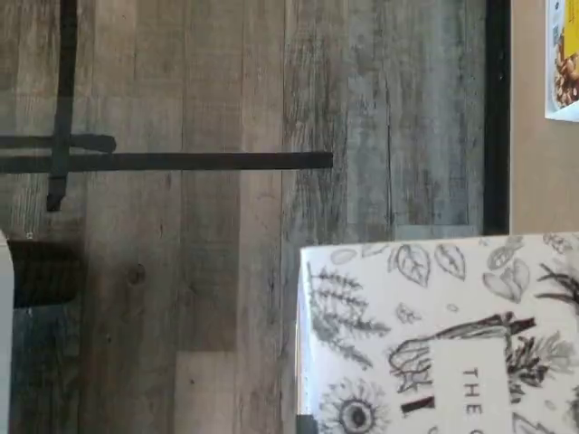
Prompt: What's the camera's distance to the spot at pixel (100,208) (cm)? Digits only.
Response: 59.7

Prompt: Between the spot at pixel (52,291) and the spot at pixel (300,177), how far is it (cm)? Digits only.
Response: 27.5

Prompt: Say whether the spot at pixel (300,177) sits closer to the lens than the spot at pixel (52,291) does.
Response: no

